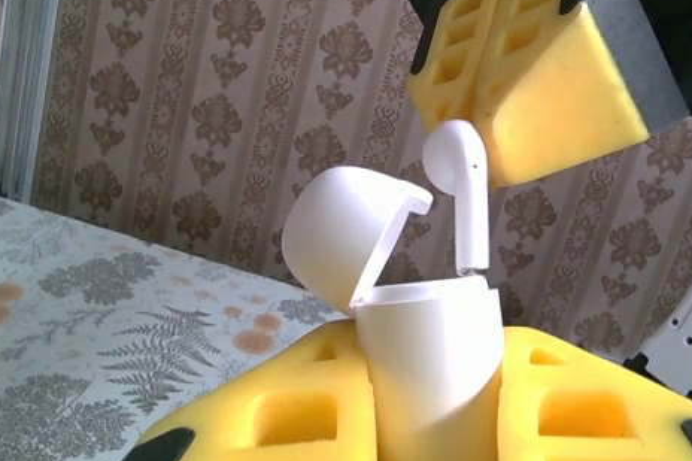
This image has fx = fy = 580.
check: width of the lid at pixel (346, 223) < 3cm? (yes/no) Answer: Yes.
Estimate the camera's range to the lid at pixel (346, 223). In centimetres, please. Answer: Somewhere near 7.9cm.
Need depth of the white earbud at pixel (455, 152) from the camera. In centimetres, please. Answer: Roughly 11.1cm.
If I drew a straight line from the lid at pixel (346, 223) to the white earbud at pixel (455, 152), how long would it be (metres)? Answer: It's about 0.037m.
